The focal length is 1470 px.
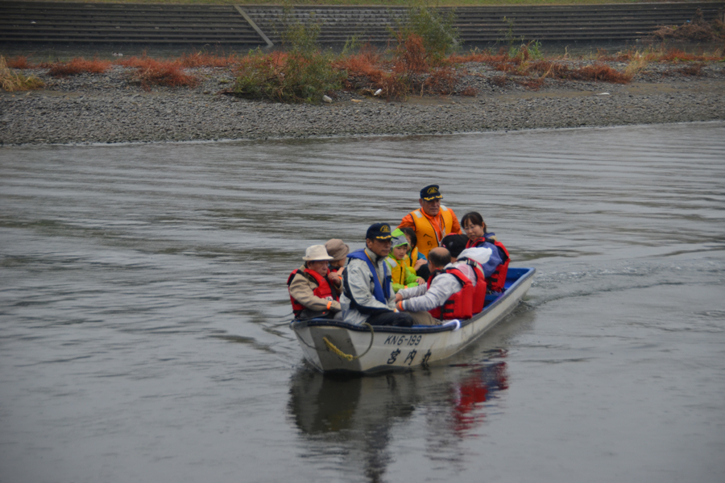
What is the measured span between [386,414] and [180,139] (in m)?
32.9

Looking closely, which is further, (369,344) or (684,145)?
(684,145)

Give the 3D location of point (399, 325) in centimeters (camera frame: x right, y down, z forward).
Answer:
(35, 80, 1399)

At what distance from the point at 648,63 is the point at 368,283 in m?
57.7

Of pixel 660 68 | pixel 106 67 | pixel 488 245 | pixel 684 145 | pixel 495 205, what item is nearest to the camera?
pixel 488 245

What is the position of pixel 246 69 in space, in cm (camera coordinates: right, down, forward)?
(-420, -625, 5334)

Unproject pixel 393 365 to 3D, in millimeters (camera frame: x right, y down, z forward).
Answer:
(304, 1220, 14391)

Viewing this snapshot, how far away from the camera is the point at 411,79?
5728cm

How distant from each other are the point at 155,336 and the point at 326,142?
2855cm

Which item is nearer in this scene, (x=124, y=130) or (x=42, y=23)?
(x=124, y=130)

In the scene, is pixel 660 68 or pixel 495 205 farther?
pixel 660 68

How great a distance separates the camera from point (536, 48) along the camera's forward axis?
68.9 meters

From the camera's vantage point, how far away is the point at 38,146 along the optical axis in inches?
1672

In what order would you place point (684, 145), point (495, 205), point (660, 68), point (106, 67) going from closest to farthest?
point (495, 205) < point (684, 145) < point (106, 67) < point (660, 68)

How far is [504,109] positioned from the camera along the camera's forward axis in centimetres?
5437

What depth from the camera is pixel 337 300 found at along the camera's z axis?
15.4m

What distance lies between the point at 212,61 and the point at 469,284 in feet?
150

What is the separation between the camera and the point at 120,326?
1689 centimetres

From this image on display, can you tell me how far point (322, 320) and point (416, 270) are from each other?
13.7 ft

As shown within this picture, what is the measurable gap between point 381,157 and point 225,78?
16.9 meters

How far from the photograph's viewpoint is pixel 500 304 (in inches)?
664

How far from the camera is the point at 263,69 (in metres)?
53.0

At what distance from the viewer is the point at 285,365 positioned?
14953mm
